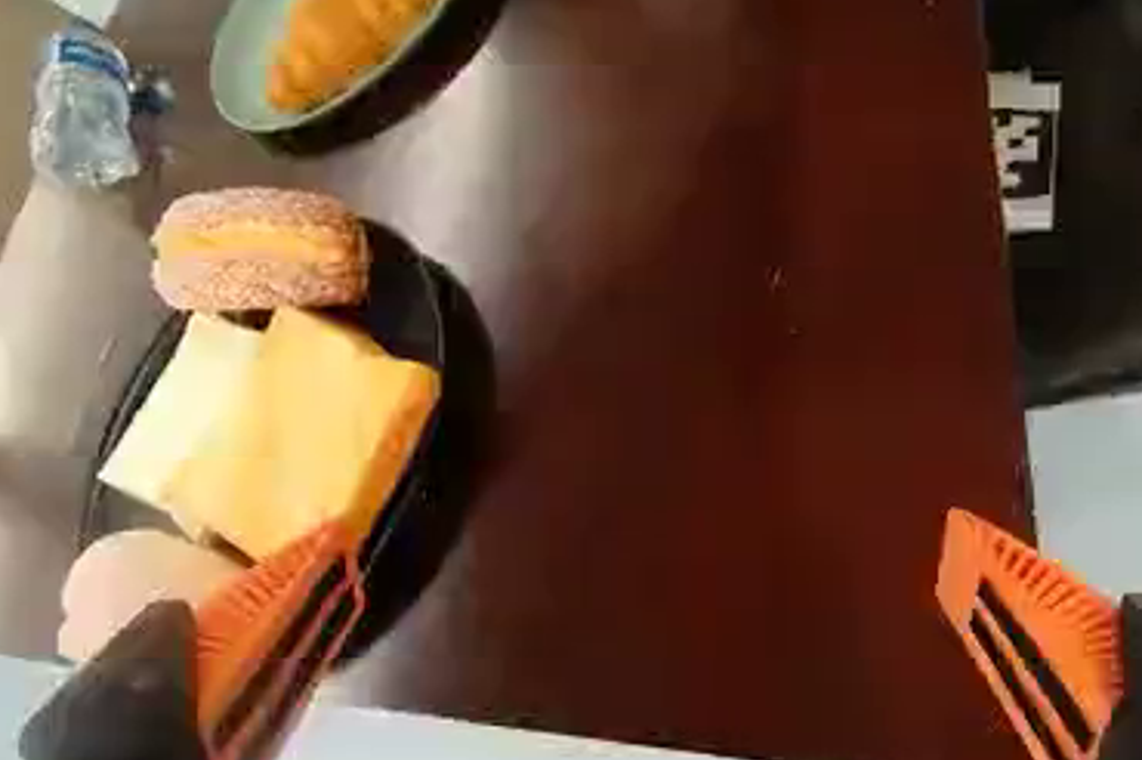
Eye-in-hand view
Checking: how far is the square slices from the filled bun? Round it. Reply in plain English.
It comes to 10 cm.
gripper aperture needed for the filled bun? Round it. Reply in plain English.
Probably around 6 cm.
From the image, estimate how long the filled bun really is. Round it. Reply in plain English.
About 12 cm, I think.
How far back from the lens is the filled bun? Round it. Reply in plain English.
Maybe 36 cm.
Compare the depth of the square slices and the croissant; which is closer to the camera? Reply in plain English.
The square slices, by the look of it.
